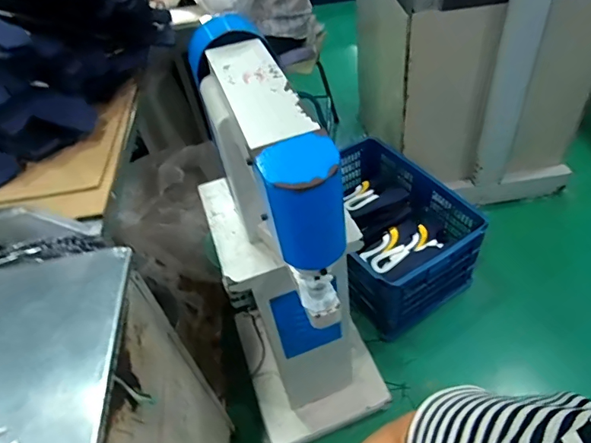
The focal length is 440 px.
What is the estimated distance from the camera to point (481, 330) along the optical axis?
4.628ft

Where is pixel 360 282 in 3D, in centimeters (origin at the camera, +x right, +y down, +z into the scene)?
(19.7, 18.1, 130.1)

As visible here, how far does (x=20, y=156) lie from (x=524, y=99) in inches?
56.79

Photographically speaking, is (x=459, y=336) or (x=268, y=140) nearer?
(x=268, y=140)

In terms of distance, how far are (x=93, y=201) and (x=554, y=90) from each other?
1.45 metres

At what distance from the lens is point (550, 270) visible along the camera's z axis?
1.83 m

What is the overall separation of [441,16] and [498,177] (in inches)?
27.76

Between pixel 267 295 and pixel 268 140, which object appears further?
pixel 267 295

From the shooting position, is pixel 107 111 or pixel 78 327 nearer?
pixel 78 327

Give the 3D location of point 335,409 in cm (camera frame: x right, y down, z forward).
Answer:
(11.1, 51.4, 119.9)

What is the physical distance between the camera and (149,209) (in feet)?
5.12

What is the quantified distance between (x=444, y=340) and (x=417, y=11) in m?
0.99

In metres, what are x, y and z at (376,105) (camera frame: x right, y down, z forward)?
(0.327, -0.460, 1.746)

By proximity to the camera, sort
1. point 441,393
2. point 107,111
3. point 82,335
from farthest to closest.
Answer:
point 107,111
point 82,335
point 441,393

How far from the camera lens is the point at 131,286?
728 millimetres

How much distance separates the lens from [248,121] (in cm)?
57.9

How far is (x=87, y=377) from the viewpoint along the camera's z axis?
58.4 centimetres

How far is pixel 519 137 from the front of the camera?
1.57 meters

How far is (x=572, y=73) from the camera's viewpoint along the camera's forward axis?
140.8cm

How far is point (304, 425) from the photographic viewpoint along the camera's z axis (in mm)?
1195

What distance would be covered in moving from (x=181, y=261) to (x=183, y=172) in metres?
0.36

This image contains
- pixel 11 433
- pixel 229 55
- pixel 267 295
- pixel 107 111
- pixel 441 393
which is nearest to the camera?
pixel 441 393

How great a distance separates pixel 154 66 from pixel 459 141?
110.6 cm
